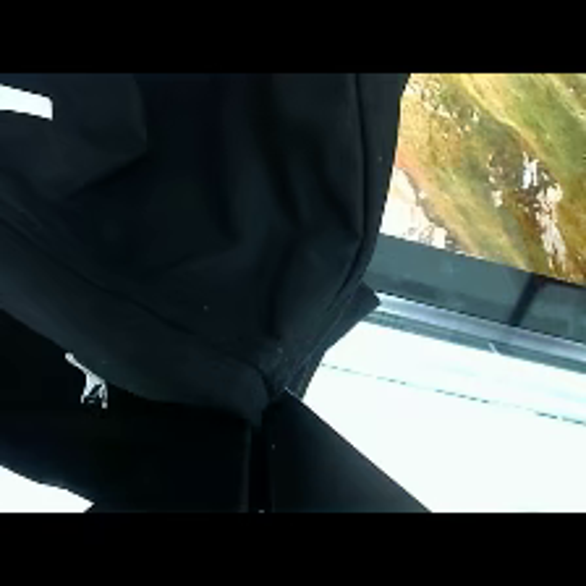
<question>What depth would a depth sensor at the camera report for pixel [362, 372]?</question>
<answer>Approximately 431 mm.</answer>
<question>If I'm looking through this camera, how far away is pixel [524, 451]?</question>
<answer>Maybe 462 mm.</answer>
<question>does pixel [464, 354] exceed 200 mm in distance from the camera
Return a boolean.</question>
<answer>True</answer>
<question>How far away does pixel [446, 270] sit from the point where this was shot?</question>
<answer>398 mm from the camera.</answer>
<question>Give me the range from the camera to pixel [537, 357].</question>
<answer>Roughly 426 mm.</answer>
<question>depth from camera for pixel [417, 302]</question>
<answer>Somewhere near 408 mm.</answer>
